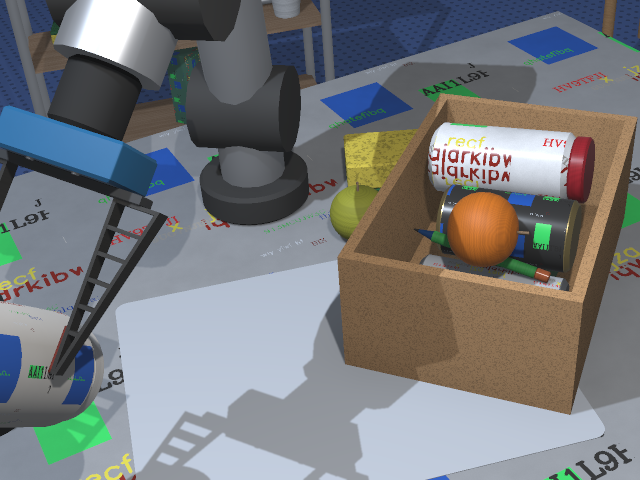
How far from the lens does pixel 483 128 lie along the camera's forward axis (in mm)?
937

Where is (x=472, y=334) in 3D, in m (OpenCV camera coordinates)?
(0.125, 0.077, 0.812)

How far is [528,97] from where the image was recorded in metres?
1.272

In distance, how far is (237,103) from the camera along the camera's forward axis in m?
1.013

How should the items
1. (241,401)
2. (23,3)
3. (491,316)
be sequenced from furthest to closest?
(23,3), (241,401), (491,316)

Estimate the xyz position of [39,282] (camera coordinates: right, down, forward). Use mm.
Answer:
(-289, 44, 1022)

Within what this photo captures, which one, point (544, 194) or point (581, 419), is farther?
point (544, 194)

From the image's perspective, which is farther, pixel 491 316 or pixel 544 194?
pixel 544 194

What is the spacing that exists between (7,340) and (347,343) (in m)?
0.373

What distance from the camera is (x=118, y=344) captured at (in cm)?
93.4

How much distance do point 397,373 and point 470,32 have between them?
2.217 metres

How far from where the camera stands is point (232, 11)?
2.123 feet

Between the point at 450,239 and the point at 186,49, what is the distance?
53.07 inches

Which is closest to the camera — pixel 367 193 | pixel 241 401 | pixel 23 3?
pixel 241 401

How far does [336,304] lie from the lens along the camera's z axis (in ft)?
3.146

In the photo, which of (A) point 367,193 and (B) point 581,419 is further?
(A) point 367,193

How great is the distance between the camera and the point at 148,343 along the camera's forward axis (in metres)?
0.931

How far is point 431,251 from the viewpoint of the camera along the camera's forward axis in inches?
39.87

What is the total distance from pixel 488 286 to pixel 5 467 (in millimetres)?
421

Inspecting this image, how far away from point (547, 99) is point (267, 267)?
0.472m

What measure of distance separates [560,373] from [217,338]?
1.044 ft

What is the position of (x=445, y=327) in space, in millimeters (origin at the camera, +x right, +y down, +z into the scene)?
(104, 72, 819)

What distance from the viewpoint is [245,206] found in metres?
1.061
